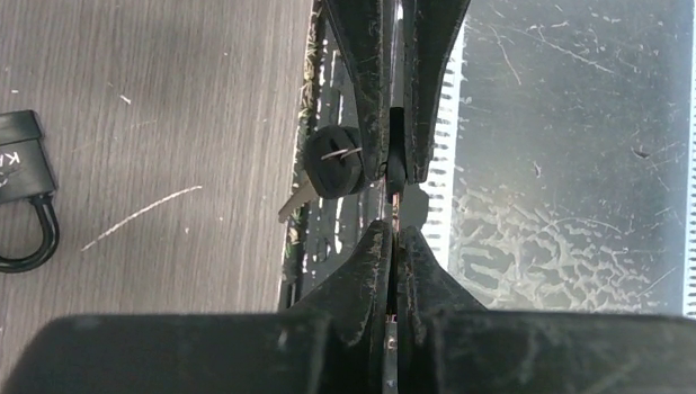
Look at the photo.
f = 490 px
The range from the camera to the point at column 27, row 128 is two hundred eighty-five millimetres.
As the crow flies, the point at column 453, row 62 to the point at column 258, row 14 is one hundred sixty-eight millimetres.
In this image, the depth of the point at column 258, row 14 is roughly three hundred fifty-six millimetres.
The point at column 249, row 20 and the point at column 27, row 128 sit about one hundred fifty-four millimetres from each other.
